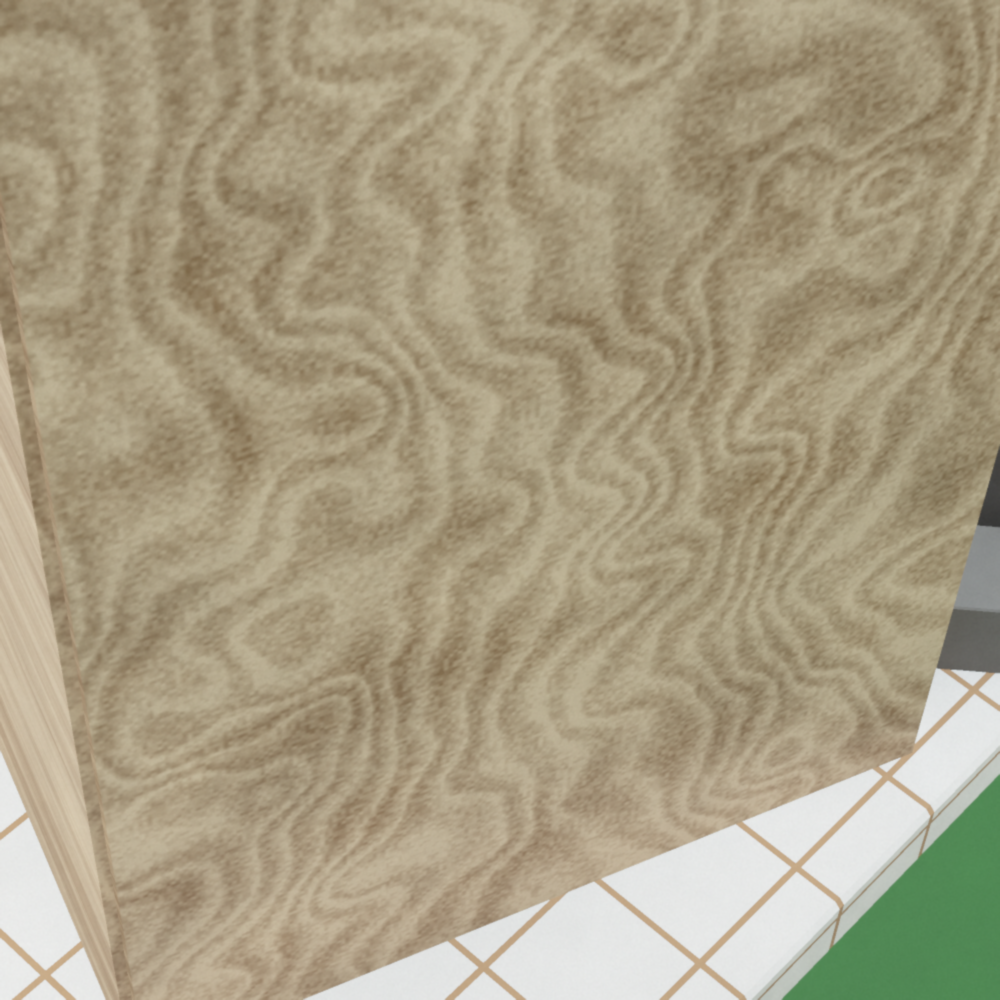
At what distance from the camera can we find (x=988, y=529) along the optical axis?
33.56 inches

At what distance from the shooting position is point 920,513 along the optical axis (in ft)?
2.383

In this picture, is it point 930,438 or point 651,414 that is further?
point 930,438

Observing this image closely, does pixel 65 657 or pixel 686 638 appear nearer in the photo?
pixel 65 657

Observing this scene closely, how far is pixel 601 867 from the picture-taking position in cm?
80.1

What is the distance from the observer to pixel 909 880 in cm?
181.9

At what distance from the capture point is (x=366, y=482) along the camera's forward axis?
60.1 centimetres

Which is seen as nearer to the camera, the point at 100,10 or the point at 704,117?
the point at 100,10

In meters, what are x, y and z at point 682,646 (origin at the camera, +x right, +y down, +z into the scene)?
(0.050, 0.040, 0.722)

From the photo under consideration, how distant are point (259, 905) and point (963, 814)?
120.2 cm

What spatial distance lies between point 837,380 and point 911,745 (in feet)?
0.698

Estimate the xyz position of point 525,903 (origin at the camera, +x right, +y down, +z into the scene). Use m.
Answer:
(0.008, 0.123, 0.796)

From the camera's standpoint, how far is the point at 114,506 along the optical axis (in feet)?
1.861

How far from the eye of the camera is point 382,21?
495mm

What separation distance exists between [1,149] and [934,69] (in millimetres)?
217

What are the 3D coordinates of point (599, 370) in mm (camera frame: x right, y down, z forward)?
(23, -30, 609)

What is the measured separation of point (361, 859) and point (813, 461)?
0.560ft

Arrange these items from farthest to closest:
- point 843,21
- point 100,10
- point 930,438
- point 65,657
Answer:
point 930,438 → point 65,657 → point 843,21 → point 100,10

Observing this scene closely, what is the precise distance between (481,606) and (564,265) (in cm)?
11.9

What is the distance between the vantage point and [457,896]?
30.43 inches

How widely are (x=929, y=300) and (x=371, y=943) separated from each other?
26.1 cm

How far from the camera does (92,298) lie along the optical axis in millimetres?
516

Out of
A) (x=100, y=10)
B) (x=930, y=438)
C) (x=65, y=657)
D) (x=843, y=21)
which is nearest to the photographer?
(x=100, y=10)
